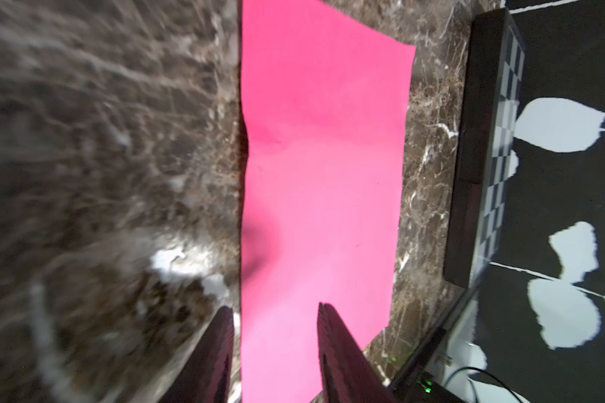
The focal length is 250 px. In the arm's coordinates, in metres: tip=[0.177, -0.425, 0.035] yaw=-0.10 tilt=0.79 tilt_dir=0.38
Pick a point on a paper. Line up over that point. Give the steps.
Paper: pixel (326, 72)
Where the gripper would land: (244, 293)
Offset right in the picture ≈ 0.051 m
Offset up in the picture ≈ 0.094 m
Picture right, in the arm's axes = (cos(yaw), sin(yaw)) = (cos(-0.10), sin(-0.10)) = (0.995, -0.100)
Picture up, in the arm's axes = (-sin(yaw), cos(yaw)) = (0.100, 0.995)
Move = offset right * picture right + offset up * picture up = 0.051 * (0.995, -0.100) + 0.094 * (0.100, 0.995) = (0.060, 0.088) m
New position = tip + move = (0.177, -0.425) + (0.060, 0.088) = (0.237, -0.337) m
Distance to move = sqrt(0.060^2 + 0.088^2) = 0.107 m
Lined up before the move (within 0.02 m)? 0.107 >= 0.02, so no
